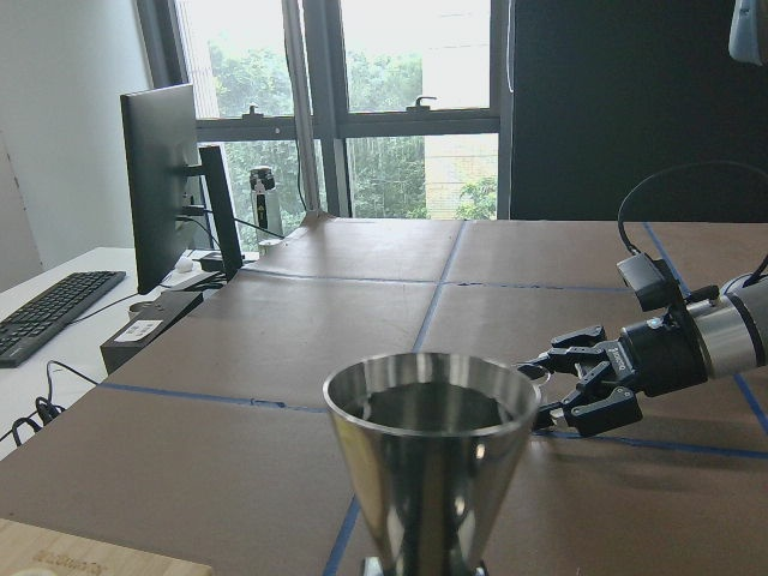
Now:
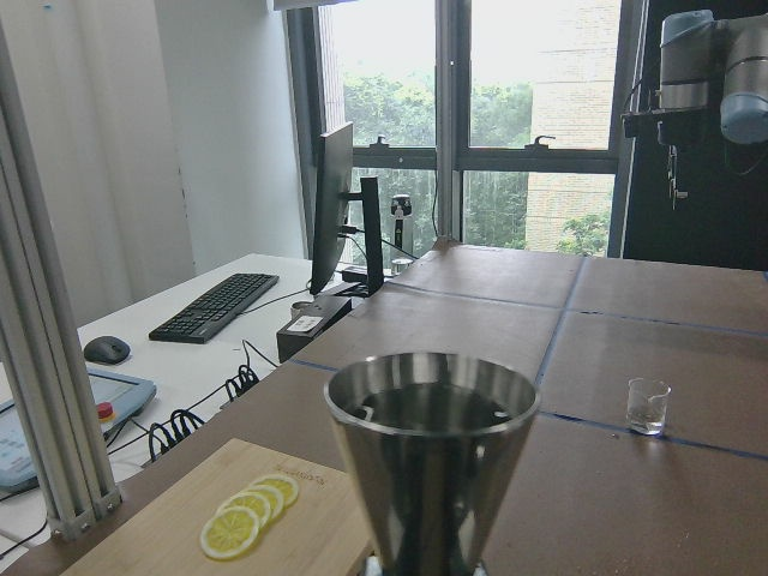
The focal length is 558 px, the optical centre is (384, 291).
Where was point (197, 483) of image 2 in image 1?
out of view
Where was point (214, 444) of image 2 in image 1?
out of view
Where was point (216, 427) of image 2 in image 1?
out of view
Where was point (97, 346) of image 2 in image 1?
out of view
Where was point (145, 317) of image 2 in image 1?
out of view
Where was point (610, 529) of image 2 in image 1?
out of view
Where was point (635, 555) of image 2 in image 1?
out of view
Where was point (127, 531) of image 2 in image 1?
out of view
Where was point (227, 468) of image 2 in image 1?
out of view
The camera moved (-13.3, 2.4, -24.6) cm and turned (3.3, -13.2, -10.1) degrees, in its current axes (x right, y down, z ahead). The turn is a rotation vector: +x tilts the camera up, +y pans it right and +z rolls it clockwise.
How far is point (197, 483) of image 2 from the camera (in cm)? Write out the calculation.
Match in image 1: out of view, so can't triangulate
Depth ≈ 63.0 cm
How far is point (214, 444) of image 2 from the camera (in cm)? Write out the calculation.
Match in image 1: out of view, so can't triangulate
Depth ≈ 71.2 cm
